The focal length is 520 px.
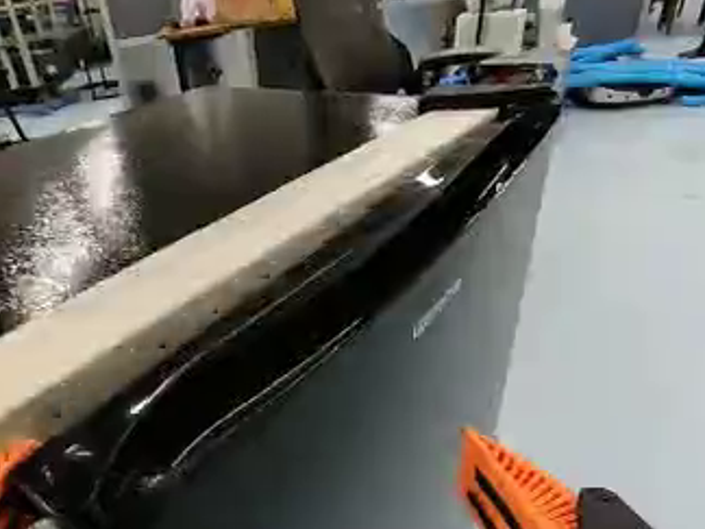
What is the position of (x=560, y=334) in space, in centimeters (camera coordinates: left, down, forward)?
(-56.2, 20.2, 154.8)

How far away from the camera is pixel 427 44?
3854 millimetres

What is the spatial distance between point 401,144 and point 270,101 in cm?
19.9

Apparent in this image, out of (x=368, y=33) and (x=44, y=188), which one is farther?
(x=368, y=33)

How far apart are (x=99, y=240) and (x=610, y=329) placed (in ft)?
5.106

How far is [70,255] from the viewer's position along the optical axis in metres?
0.251

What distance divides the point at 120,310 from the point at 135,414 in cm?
5.7

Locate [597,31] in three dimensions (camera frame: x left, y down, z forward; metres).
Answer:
(-1.541, -1.479, 3.920)

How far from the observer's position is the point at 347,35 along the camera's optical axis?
1580 millimetres

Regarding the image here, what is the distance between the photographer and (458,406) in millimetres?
442

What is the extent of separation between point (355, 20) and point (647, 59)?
9.576 feet

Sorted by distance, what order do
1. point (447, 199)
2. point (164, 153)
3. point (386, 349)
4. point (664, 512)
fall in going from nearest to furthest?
point (386, 349)
point (447, 199)
point (164, 153)
point (664, 512)

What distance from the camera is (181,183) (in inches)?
13.34

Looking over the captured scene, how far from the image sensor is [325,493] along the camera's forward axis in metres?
0.272

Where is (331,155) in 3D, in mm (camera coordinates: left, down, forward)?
(16, -74, 377)

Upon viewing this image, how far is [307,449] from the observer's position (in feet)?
0.796

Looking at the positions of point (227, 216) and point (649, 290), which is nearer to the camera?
point (227, 216)

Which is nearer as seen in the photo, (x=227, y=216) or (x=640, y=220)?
(x=227, y=216)

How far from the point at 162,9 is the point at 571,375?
2866 mm

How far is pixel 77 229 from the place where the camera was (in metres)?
0.279

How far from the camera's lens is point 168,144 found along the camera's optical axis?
423mm

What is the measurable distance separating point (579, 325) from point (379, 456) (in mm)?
1404

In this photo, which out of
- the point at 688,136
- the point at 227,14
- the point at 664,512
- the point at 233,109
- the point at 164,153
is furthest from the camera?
the point at 688,136
